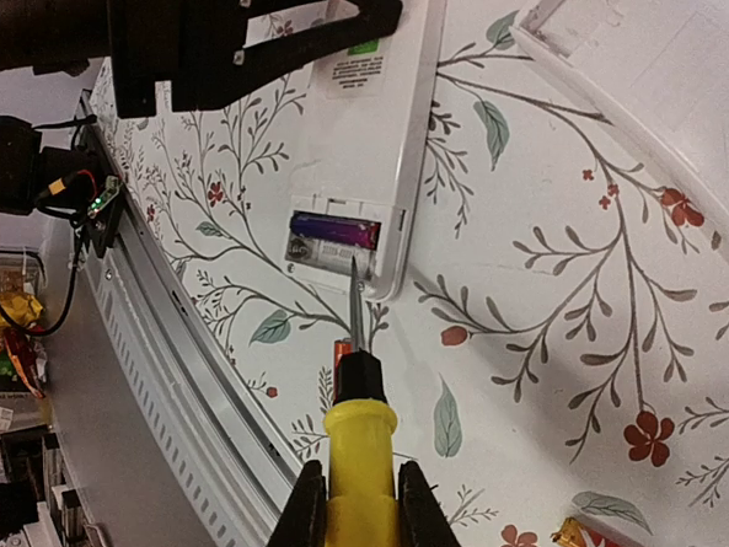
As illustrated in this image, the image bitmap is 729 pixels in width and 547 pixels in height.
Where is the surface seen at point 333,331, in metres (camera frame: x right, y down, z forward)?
(-0.013, 0.025, 0.181)

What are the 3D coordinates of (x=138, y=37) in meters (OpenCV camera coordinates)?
(-0.065, -0.067, 0.095)

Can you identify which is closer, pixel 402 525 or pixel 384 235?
pixel 402 525

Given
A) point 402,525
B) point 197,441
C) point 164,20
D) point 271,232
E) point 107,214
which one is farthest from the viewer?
point 107,214

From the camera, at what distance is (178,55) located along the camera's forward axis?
4.21 inches

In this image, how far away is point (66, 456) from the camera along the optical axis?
49.6 centimetres

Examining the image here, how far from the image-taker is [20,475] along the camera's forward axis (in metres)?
1.78

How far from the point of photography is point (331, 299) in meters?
0.18

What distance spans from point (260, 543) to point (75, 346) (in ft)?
1.18

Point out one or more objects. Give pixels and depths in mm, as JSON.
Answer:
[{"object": "screwdriver", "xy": [358, 438], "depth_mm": 90}, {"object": "remote", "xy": [374, 130], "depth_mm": 150}]

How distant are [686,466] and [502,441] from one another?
0.07 m

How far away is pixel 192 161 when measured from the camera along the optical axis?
0.842ft

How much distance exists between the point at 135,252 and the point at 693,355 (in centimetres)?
35.4

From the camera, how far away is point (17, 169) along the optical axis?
0.918ft

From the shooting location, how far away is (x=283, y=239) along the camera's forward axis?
20.0 cm

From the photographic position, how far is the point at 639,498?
104 millimetres

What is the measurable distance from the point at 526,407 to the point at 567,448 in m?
0.02

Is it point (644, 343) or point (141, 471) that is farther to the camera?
point (141, 471)
